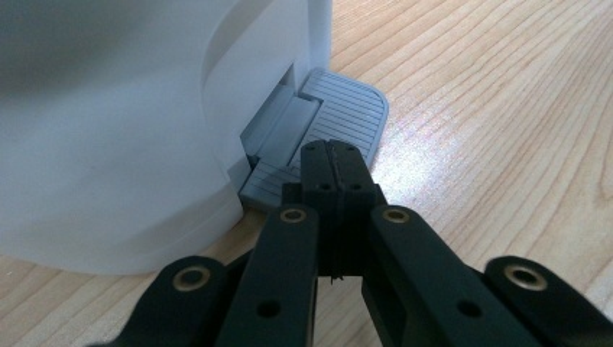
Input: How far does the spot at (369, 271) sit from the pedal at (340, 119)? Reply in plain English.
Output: In the real scene, the pedal at (340, 119) and the spot at (369, 271) are separated by 6.7 cm, point to point.
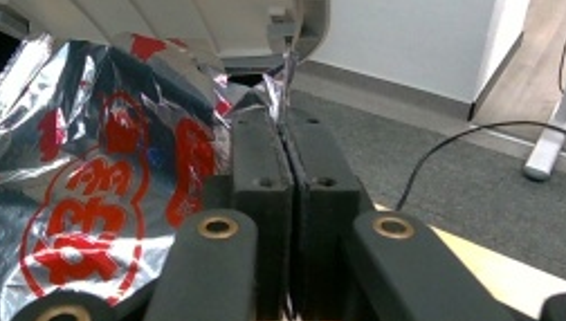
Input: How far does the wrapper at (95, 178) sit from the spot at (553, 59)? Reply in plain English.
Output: In the real scene, the spot at (553, 59) and the wrapper at (95, 178) are separated by 239.6 cm, point to point.
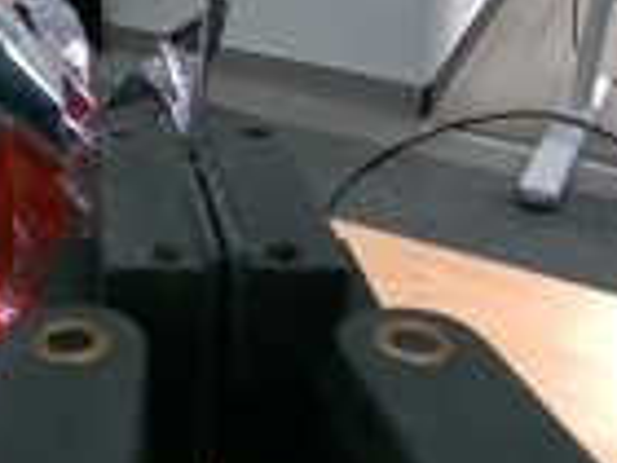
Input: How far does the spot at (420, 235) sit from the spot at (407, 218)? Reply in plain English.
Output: In the real scene, the spot at (407, 218) and the spot at (420, 235) are separated by 5.0 cm, point to point.
